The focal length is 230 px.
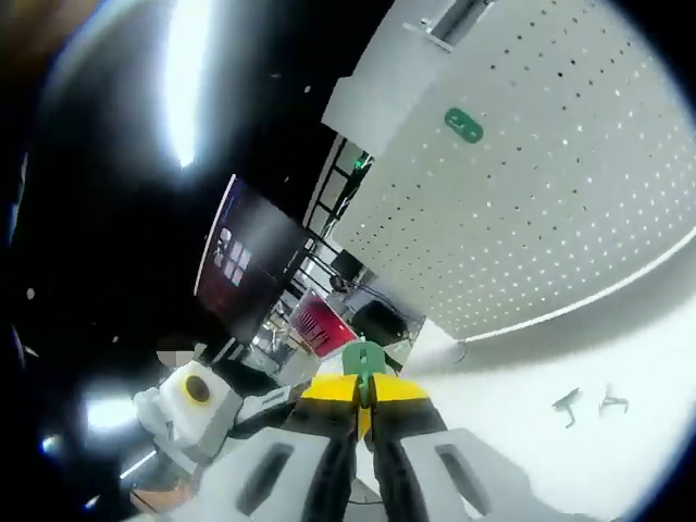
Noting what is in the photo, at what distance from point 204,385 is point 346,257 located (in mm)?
2921

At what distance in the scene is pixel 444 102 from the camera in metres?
0.186

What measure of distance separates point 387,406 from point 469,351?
43.3 cm

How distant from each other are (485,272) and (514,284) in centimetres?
5.3

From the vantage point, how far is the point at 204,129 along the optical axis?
1477 millimetres

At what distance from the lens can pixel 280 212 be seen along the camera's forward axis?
0.608m

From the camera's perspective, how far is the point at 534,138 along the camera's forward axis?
0.158 metres

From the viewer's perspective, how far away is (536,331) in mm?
299

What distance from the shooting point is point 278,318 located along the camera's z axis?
486.7 cm

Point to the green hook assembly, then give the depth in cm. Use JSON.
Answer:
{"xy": [363, 358], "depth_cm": 12.9}

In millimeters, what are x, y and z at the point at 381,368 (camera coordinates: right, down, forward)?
(11, 60, 126)

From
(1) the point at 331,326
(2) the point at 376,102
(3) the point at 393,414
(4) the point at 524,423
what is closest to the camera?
(3) the point at 393,414

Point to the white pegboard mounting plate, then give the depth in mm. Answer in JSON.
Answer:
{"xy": [544, 196], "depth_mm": 191}

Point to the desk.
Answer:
(566, 458)

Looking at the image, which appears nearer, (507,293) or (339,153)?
(507,293)

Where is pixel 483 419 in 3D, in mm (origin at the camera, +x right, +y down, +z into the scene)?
(193, 242, 268)

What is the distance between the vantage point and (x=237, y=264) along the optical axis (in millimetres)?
709

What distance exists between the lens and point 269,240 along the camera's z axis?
2.124ft

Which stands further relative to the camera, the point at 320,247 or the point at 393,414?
the point at 320,247

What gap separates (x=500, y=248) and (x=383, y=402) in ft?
0.904
